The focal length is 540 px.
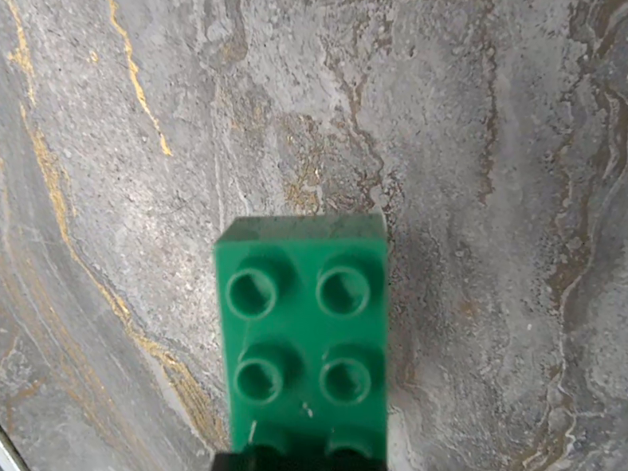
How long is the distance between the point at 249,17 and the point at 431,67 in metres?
0.074

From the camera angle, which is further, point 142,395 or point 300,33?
point 142,395

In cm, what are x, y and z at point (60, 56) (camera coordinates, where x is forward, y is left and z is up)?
(22.4, 10.7, 6.9)

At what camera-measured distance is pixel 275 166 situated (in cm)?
22.8

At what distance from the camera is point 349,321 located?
99 millimetres

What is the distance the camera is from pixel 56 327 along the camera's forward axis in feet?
0.837

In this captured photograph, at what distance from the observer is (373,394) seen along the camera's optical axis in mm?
99

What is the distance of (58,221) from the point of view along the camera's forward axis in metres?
0.242

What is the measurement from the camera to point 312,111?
221 mm

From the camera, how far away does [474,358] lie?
9.51 inches

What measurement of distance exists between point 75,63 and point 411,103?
0.461ft

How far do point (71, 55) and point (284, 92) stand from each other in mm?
91

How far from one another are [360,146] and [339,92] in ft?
0.071

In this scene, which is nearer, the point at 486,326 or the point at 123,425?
the point at 486,326

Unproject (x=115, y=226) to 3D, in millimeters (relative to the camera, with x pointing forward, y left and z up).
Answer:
(240, 90, 3)

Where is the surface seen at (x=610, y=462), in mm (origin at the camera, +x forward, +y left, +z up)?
(248, -137, -98)

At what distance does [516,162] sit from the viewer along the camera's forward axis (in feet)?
0.722

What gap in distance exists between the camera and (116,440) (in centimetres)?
26.8

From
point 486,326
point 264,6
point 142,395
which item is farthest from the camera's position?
point 142,395

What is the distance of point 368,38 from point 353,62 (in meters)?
0.010

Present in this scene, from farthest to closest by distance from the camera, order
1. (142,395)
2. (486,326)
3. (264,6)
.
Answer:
(142,395)
(486,326)
(264,6)

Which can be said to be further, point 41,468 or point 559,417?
point 41,468

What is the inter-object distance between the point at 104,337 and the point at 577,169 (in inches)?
8.73
